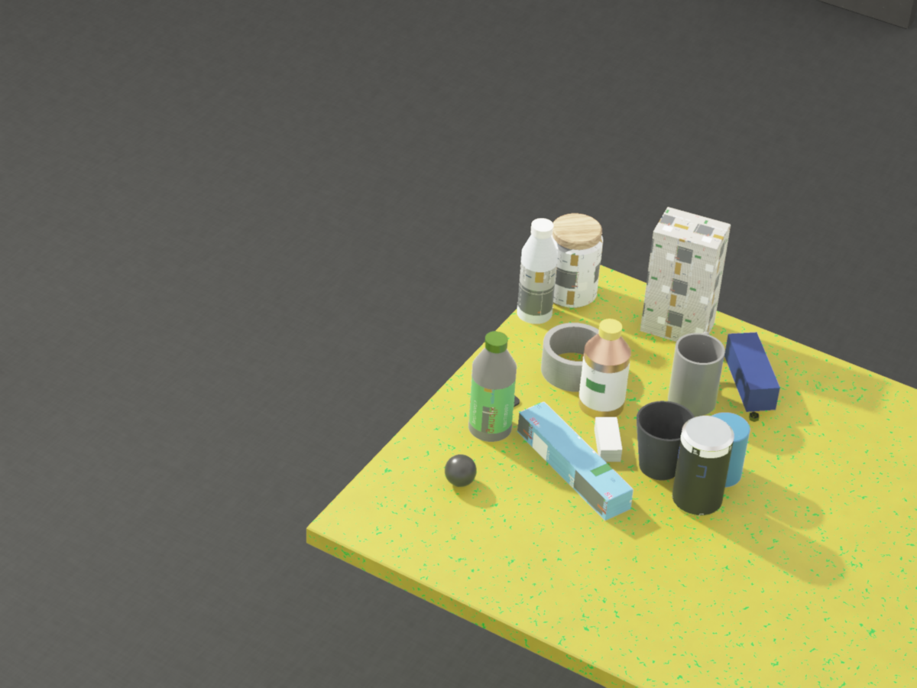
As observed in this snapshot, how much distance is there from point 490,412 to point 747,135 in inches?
78.80

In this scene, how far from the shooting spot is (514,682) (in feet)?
10.558

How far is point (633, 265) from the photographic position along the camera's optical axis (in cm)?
408.3

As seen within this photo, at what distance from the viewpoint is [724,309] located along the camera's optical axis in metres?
3.985

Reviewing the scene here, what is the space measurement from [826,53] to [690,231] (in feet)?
7.021

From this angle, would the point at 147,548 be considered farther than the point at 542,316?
Yes

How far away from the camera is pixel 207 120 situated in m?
4.420

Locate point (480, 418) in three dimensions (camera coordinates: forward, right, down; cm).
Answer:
(265.9, 2.9, 9.9)

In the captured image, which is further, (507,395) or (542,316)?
(542,316)

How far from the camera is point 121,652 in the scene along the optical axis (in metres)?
3.228

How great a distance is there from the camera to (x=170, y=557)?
3.395m

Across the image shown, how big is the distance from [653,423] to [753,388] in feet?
0.556

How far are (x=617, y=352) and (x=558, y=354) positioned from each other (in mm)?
176

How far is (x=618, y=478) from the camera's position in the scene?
8.477 feet

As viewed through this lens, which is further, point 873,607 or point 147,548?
point 147,548

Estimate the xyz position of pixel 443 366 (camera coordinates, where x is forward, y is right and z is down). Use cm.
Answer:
(381.2, -2.8, 4.3)

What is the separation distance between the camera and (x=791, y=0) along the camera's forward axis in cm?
494.5
